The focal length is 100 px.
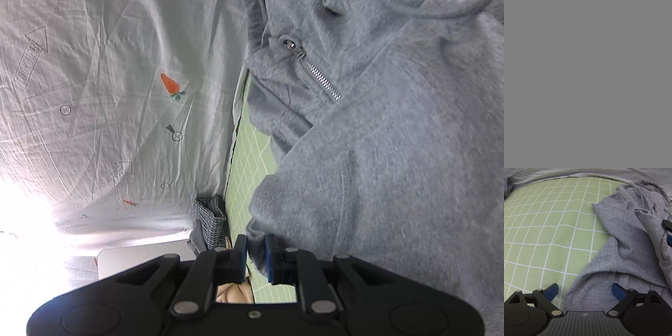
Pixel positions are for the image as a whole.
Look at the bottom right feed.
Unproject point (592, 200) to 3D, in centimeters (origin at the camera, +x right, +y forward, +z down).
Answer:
(1.3, 23.5, -13.9)

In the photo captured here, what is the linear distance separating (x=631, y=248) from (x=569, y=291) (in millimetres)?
124

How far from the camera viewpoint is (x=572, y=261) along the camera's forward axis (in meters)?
0.166

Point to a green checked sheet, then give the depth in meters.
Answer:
(543, 235), 0.187 meters

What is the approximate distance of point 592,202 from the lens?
0.231 meters

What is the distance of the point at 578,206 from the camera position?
0.728 ft

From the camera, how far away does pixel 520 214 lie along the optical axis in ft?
0.715

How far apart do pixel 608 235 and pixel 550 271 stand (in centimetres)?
13.0

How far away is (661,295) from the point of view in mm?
136

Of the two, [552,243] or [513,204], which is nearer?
[552,243]

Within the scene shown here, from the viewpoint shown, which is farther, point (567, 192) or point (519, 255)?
point (567, 192)

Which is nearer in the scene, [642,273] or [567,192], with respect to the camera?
[642,273]

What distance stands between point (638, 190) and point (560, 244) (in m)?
0.262

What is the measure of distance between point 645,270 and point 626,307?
0.106 meters

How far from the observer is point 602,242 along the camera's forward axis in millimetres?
183

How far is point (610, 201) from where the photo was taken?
0.218m

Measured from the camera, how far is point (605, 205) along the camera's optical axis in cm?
19.8

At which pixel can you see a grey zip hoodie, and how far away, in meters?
(627,240), 0.159 meters

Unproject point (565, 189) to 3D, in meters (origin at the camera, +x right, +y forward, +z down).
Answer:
(-0.069, 0.261, -0.205)
